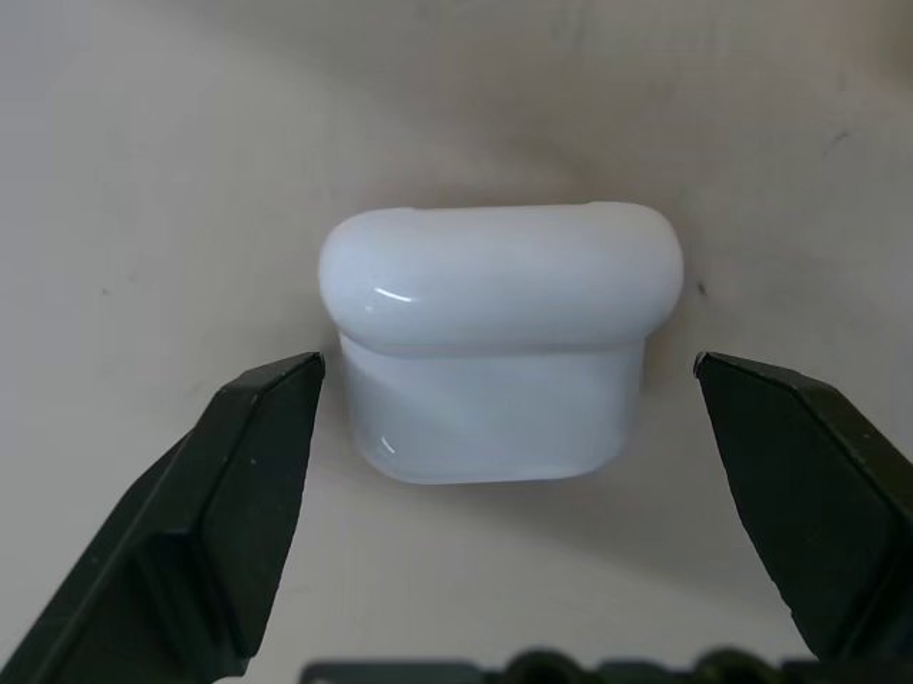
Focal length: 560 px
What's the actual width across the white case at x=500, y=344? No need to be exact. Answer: 47 mm
